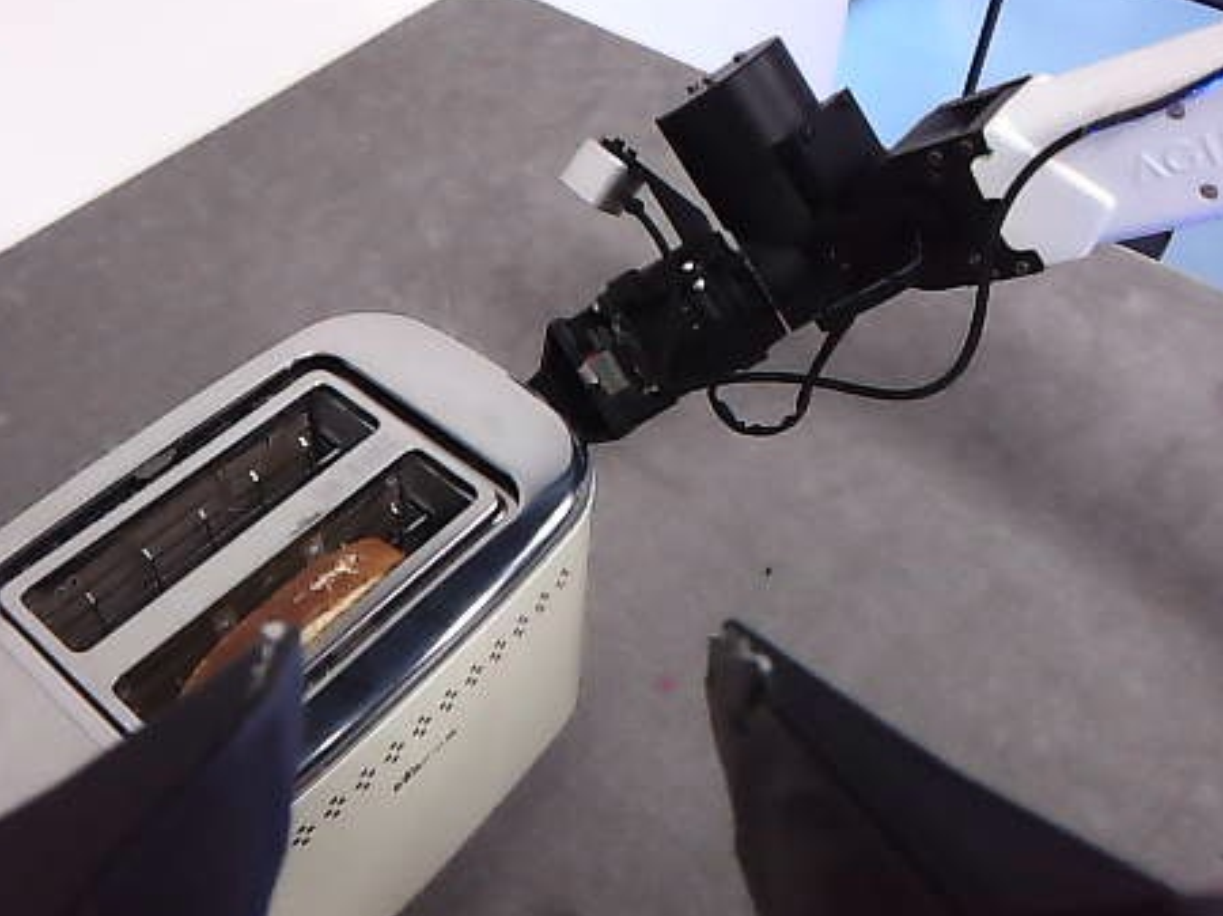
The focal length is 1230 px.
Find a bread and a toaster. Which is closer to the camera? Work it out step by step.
Bread: at (335, 580), depth: about 44.5 cm
Toaster: at (370, 428), depth: about 49.1 cm
Comparison: 44.5 < 49.1
Closer: bread
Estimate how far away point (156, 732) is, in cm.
10.4
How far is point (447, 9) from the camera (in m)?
1.064
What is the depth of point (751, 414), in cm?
73.8
